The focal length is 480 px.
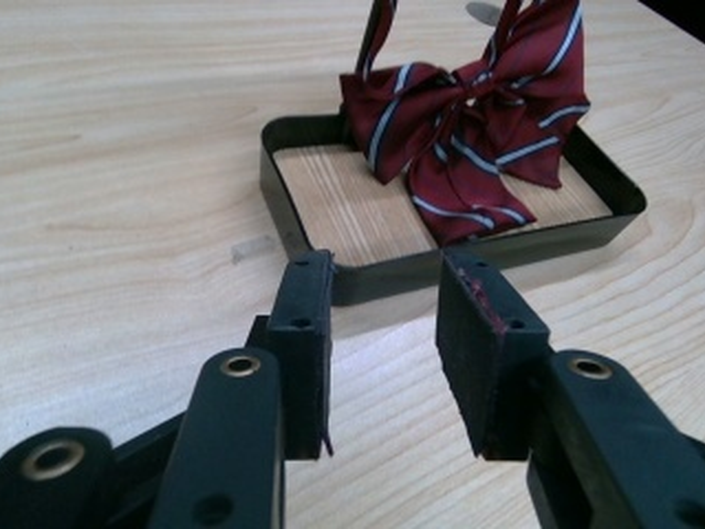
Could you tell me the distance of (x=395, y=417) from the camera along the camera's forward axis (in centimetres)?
18.9

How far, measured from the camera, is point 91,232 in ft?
0.682

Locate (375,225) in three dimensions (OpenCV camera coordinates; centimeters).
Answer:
(1.1, -1.9, 23.8)

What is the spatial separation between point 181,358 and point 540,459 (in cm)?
14.6

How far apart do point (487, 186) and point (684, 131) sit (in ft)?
0.787

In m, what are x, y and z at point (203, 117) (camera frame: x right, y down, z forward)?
(-0.085, -0.084, 0.271)

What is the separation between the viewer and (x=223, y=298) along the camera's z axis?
0.668 feet

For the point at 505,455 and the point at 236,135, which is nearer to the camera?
the point at 505,455

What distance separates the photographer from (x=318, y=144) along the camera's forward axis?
0.262m

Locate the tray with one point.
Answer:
(386, 278)

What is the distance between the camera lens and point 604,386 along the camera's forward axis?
0.065 metres

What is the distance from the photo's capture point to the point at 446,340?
0.323 feet

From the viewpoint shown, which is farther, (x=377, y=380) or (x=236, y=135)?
(x=236, y=135)

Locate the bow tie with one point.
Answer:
(468, 113)

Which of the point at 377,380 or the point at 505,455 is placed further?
the point at 377,380

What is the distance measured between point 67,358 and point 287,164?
0.136m

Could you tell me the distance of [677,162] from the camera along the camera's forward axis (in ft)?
1.189

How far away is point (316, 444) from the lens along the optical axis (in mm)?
80

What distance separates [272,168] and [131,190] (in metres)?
0.070
